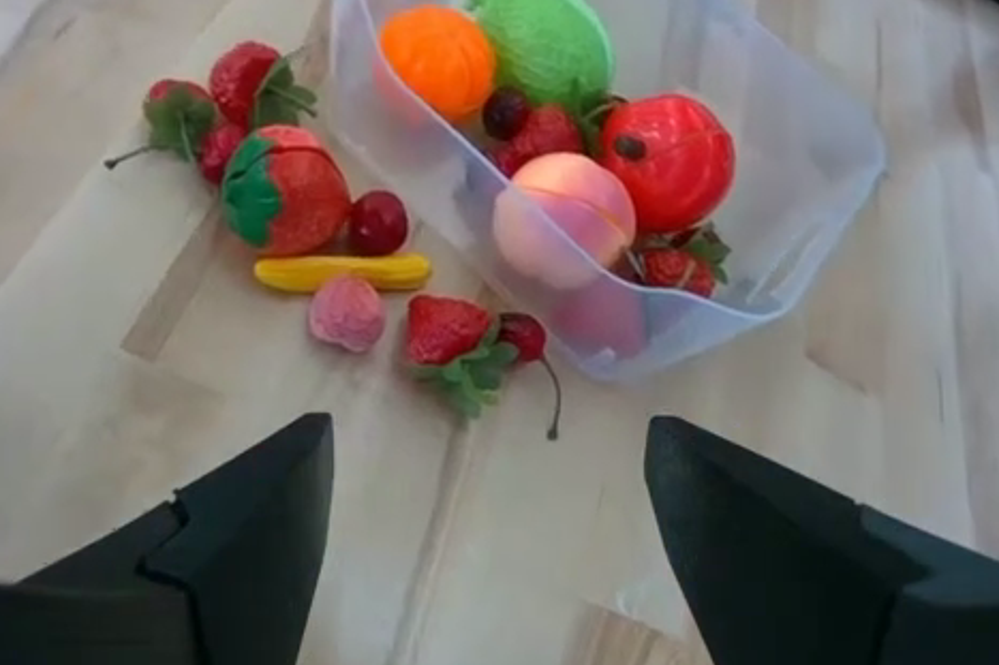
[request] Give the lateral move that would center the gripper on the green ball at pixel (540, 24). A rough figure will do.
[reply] 4cm right.
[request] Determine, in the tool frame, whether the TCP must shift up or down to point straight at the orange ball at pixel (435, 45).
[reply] Up.
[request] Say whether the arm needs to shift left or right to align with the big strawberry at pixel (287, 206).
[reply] Left.
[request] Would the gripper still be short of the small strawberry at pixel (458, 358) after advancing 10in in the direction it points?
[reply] No.
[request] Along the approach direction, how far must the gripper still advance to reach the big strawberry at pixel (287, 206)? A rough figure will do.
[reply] Approx. 14cm.
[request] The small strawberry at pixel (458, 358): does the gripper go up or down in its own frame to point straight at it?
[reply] Down.
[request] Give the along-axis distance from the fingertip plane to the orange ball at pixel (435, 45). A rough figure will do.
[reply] Approx. 21cm.
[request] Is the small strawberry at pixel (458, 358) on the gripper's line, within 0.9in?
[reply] No.
